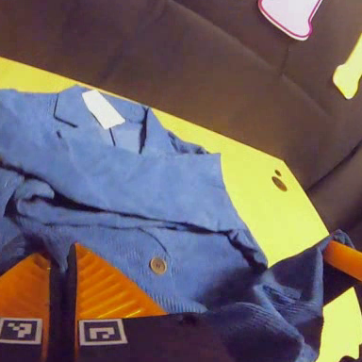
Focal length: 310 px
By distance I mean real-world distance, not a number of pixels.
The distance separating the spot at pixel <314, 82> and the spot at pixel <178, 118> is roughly 34.4 cm.
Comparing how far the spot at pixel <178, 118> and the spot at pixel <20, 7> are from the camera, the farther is the spot at pixel <178, 118>.
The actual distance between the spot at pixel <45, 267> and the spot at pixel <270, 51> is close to 56.5 cm.
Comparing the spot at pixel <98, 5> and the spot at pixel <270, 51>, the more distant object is the spot at pixel <270, 51>.
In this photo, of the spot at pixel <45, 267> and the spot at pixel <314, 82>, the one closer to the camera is the spot at pixel <45, 267>.
